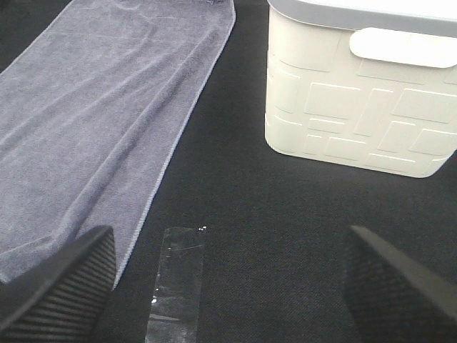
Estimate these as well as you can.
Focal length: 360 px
<question>I'd like to know the vertical offset, gripper frame, from my fingers' line to the cream bin at pixel (357, 93).</question>
<answer>0.007 m up</answer>
<question>What's the left-right separation from the fingertips to the cream bin at pixel (357, 93)?
[1] 0.130 m to the right
[2] 0.130 m to the left</question>
<answer>1</answer>
<question>How far forward of the tool tip is the cream bin at pixel (357, 93), along the tool axis?
[1] 0.244 m
[2] 0.151 m</question>
<answer>1</answer>
